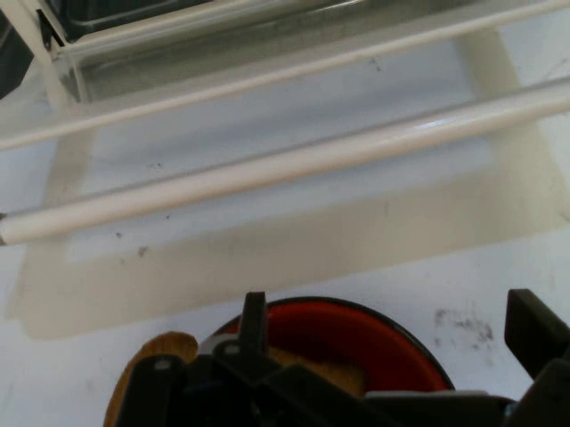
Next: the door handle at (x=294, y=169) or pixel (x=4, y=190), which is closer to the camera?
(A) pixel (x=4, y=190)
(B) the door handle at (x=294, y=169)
B

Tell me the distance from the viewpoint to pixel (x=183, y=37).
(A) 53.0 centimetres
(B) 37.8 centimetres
A

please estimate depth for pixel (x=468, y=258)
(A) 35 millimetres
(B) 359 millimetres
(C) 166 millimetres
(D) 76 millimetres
B

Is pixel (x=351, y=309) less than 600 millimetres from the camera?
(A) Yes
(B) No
A

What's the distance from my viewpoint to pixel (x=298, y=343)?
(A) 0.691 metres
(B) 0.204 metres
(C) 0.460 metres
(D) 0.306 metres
D

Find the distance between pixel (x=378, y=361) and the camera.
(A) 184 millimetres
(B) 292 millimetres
B

